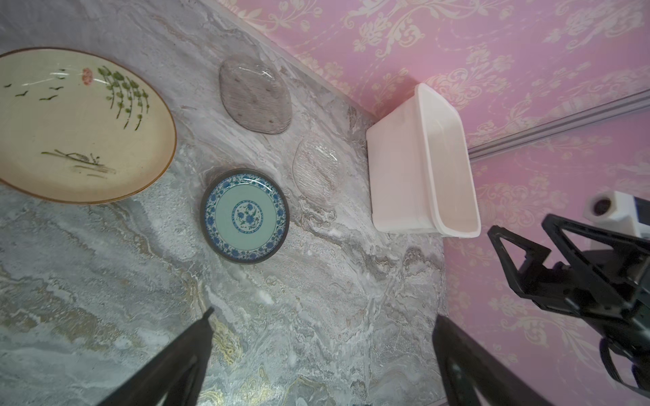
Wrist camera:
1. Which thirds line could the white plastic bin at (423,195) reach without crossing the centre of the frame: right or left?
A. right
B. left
A.
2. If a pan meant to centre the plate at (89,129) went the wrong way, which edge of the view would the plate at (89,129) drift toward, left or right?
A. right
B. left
B.
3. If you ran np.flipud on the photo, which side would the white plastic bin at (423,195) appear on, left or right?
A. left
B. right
B.
